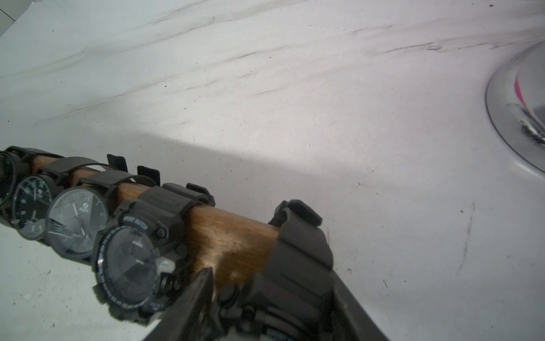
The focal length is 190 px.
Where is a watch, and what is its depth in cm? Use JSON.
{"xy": [140, 261], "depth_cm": 9.7}
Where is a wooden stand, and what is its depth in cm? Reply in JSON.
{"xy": [230, 242], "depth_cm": 10.2}
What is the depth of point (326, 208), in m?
0.183
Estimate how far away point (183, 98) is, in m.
0.258
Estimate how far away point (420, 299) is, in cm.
15.0
